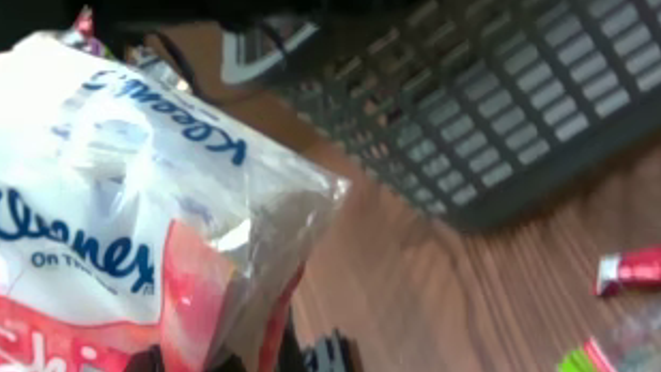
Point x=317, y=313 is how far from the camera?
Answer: 77.1 centimeters.
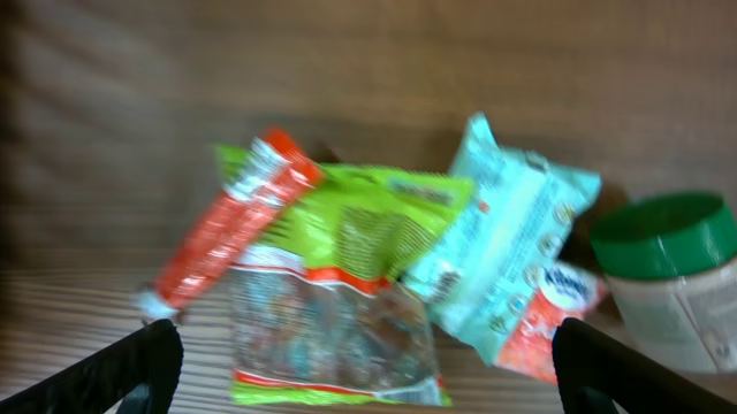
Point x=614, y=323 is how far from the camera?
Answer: 25.5 centimeters.
